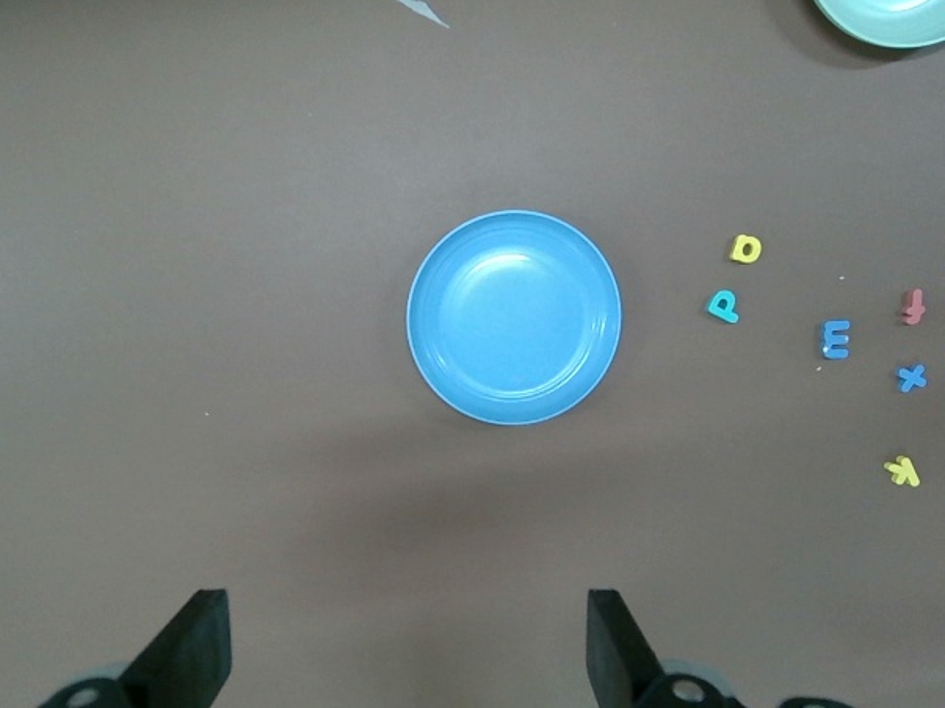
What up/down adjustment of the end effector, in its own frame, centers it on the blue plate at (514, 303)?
Up by 92 millimeters

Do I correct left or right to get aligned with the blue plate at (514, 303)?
Right

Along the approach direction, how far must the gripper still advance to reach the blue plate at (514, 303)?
About 417 millimeters

